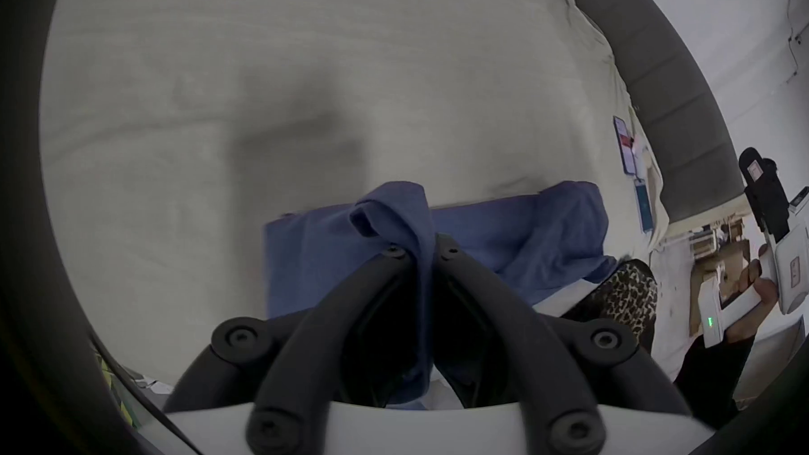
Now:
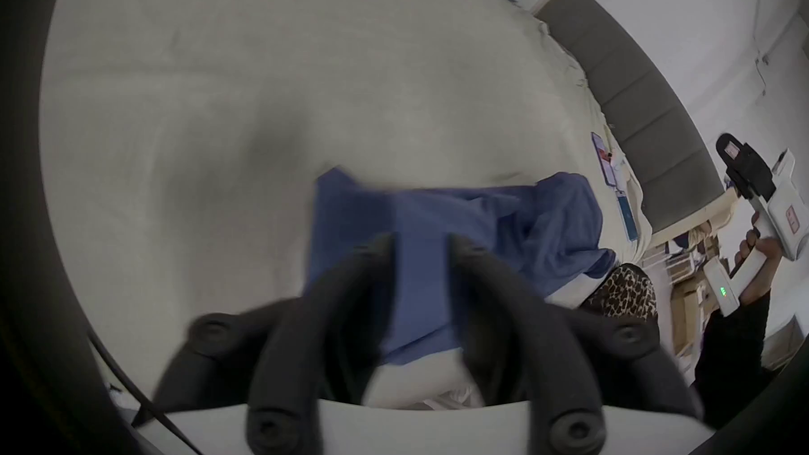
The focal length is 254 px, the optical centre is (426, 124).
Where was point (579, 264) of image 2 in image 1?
[574, 273]
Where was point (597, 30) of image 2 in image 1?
[626, 2]
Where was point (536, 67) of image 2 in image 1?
[557, 48]
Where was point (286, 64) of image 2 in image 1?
[285, 96]
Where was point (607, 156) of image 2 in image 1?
[629, 142]
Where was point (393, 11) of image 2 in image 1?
[396, 9]
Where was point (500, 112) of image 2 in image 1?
[511, 111]
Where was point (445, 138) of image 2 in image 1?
[446, 151]
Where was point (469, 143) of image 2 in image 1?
[472, 153]
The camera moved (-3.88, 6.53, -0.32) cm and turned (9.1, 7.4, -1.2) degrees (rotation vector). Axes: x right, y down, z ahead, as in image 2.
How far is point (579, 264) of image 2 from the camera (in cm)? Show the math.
In image 1: (574, 273)
Lens distortion: too large to triangulate
Estimated depth ≈ 26.2 cm
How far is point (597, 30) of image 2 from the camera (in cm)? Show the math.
In image 1: (626, 2)
Lens distortion: too large to triangulate
Estimated depth ≈ 84.5 cm
